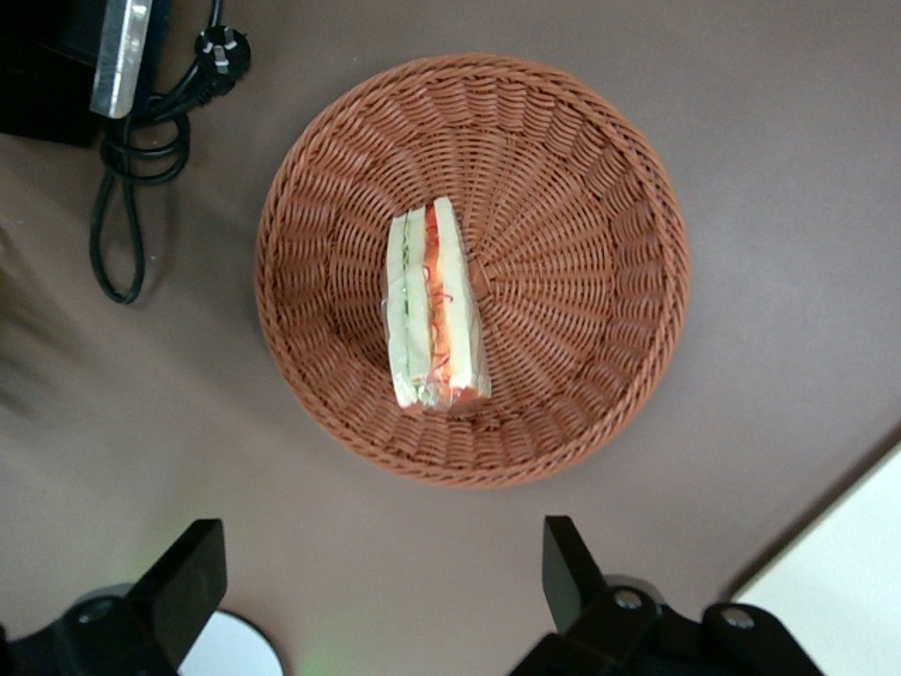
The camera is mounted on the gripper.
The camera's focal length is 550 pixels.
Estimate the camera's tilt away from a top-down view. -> 14 deg
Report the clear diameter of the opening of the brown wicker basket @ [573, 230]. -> 272 mm
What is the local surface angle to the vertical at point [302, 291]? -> 30 deg
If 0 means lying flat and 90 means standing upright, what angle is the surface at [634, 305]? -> 61 deg
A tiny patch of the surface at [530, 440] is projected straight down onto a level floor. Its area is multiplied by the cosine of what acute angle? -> 61 deg
